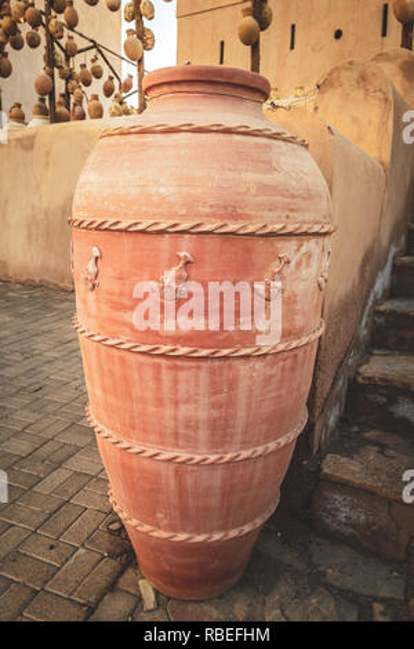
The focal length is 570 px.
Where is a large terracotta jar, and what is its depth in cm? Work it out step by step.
Pixel: (217, 373)
Edge pixels: (192, 597), (204, 66)
Span in the image = sqrt((204 - 192)**2 + (597 - 66)**2) = 531 px
True span ~ 141.4 cm
Depth = focal length * true span / span in the image = 570 * 141.4 / 531 = 151.8 cm
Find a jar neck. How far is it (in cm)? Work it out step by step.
Pixel: (206, 90)
Edge pixels: (144, 87), (268, 91)
Span in the image = sqrt((268 - 144)**2 + (91 - 87)**2) = 124 px
True span ~ 34.1 cm
Depth = focal length * true span / span in the image = 570 * 34.1 / 124 = 156.8 cm
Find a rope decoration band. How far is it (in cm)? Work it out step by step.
Pixel: (202, 228)
Edge pixels: (69, 223), (334, 231)
Span in the image = sqrt((334 - 69)**2 + (231 - 223)**2) = 265 px
True span ~ 65.0 cm
Depth = focal length * true span / span in the image = 570 * 65.0 / 265 = 139.8 cm
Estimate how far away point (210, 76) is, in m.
1.542
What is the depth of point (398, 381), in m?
2.288
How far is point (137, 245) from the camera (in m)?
1.434
